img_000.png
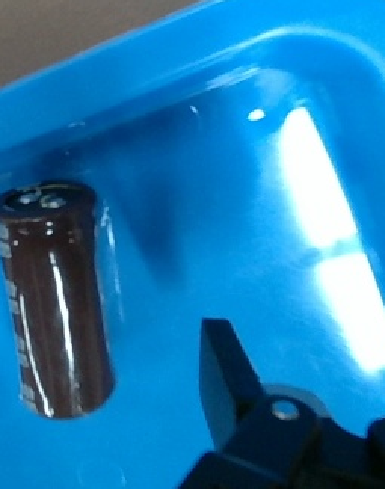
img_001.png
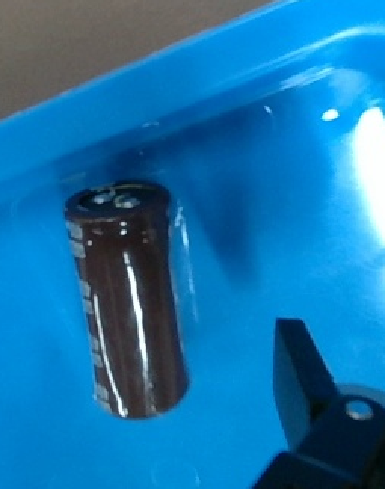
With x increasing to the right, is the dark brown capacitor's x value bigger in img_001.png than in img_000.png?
Yes
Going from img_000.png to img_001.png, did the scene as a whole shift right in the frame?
Yes
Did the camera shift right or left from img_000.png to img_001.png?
Left
